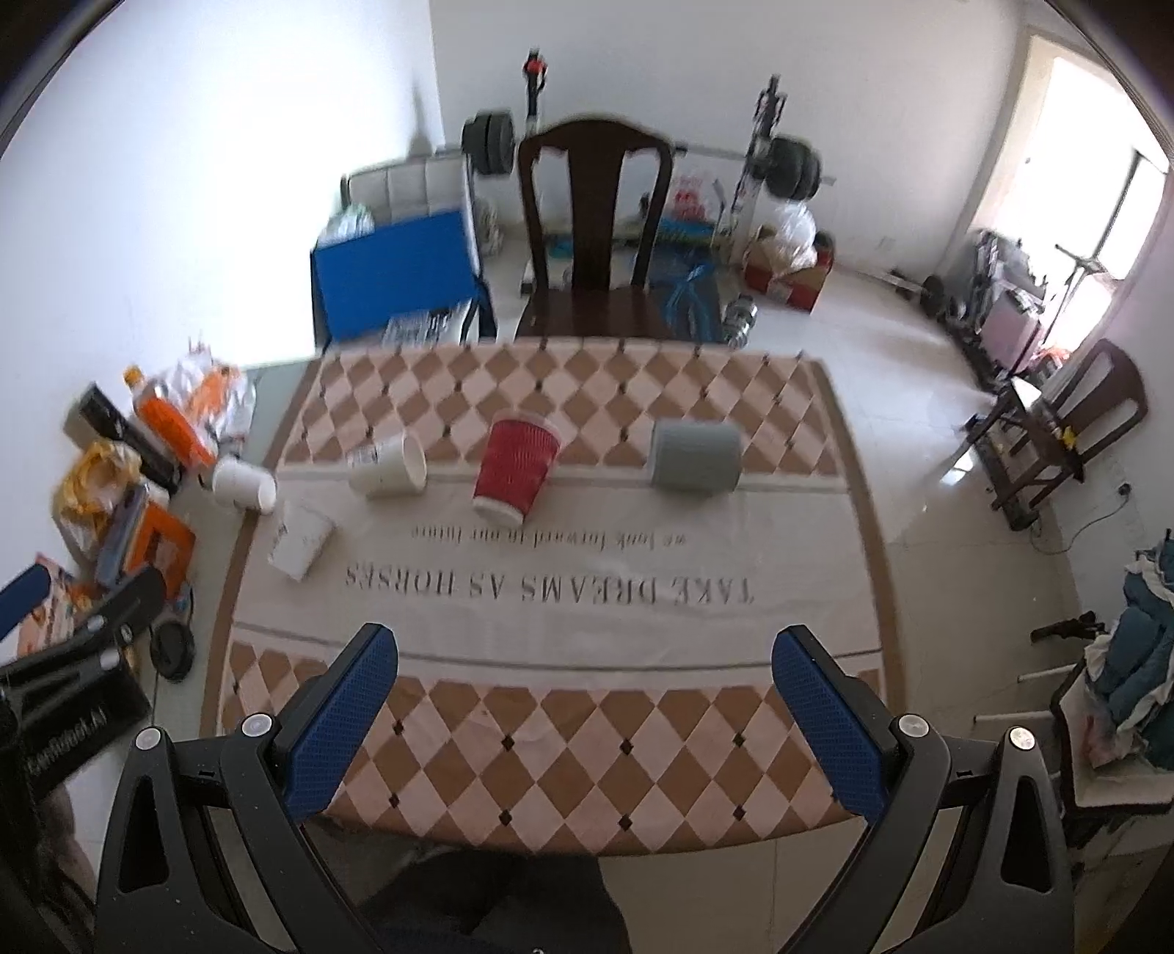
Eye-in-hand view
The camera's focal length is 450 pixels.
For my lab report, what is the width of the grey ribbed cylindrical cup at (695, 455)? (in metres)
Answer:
approximately 0.106 metres
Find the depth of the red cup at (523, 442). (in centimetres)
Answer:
approximately 50.9 centimetres
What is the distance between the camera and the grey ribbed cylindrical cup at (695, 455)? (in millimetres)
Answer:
approximately 506 millimetres
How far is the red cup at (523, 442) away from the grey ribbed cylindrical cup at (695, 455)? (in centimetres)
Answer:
approximately 19.6 centimetres
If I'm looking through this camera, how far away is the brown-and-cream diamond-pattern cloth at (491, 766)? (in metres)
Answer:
approximately 0.404 metres
